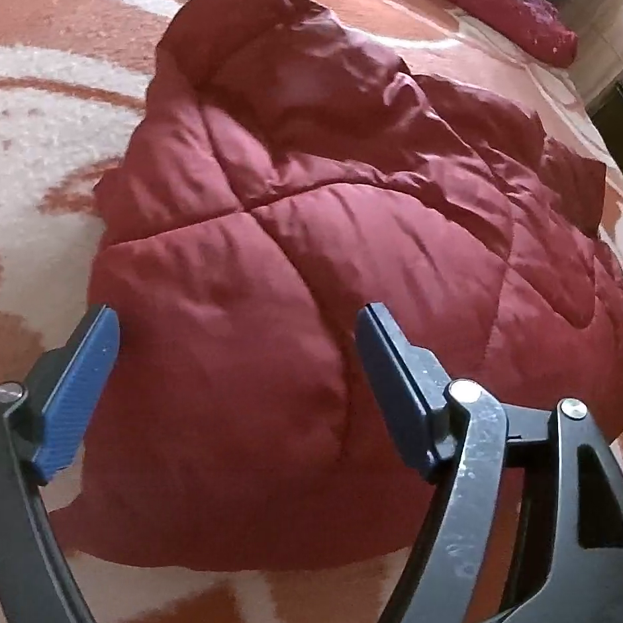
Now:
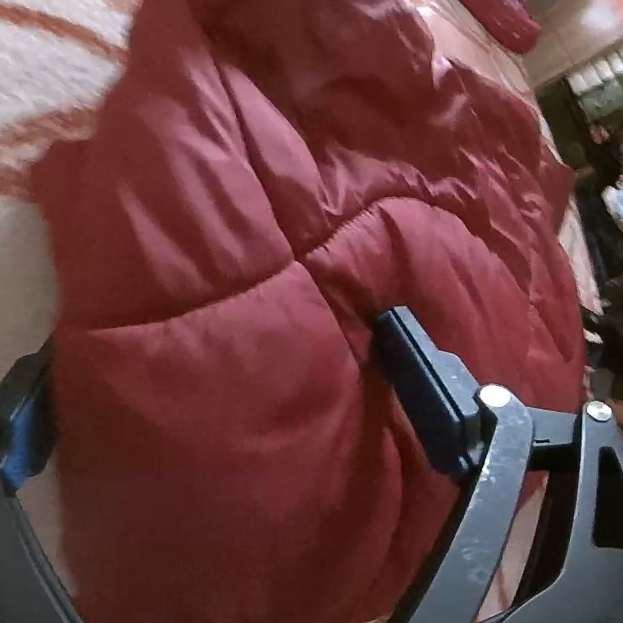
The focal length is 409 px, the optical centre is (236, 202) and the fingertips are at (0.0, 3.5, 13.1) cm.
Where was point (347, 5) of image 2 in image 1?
[300, 52]
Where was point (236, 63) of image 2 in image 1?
[218, 105]
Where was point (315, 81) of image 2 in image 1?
[277, 111]
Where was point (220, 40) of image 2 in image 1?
[208, 94]
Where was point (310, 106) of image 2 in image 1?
[275, 129]
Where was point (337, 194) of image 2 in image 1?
[285, 176]
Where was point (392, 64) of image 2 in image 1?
[341, 90]
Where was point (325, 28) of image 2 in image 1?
[282, 72]
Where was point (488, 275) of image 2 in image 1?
[436, 239]
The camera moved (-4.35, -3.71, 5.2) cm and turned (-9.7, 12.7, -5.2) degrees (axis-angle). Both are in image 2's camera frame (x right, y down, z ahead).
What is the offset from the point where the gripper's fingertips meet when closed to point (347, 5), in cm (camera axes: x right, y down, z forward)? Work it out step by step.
Match in image 1: (300, 52)
Lens distortion: large, but it has little effect on this depth
With the camera's turn undone = (300, 52) rotated by (9.7, -12.7, 5.2) degrees = (228, -27)
Shift in x = 228 - 347 = -119 px
Pixels from centre = 228 - 236 = -8 px
Depth = (focal length * move right - pixels from centre * move ahead) / shift = (409 * (-4.35) - (-8) * 5.2) / (-119) = (-1779.15 - (-41.6)) / (-119) = -1737.55 / (-119) = 14.6 cm
Right of the camera ~ 4.4 cm
Down from the camera ~ -7.9 cm
From the fingertips = (right, down, depth) - fingertips = (4.4, -7.9, 14.6) - (0.0, 3.5, 13.1) = (4.4, -11.4, 1.5) cm
Between the fingers? no
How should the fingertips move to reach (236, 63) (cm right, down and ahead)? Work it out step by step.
Match in image 1: (218, 105)
Lens distortion: small
With the camera's turn undone = (218, 105) rotated by (9.7, -12.7, 5.2) degrees = (134, 17)
Shift in x = 134 - 236 = -102 px
Pixels from centre = 134 - 236 = -102 px
Depth = (focal length * move right - pixels from centre * move ahead) / shift = (409 * (-4.35) - (-102) * 5.2) / (-102) = (-1779.15 - (-530.4)) / (-102) = -1248.75 / (-102) = 12.2 cm
Right of the camera ~ 0.0 cm
Down from the camera ~ -4.4 cm
From the fingertips = (right, down, depth) - fingertips = (0.0, -4.4, 12.2) - (0.0, 3.5, 13.1) = (0.0, -7.9, -0.9) cm
Between the fingers? no
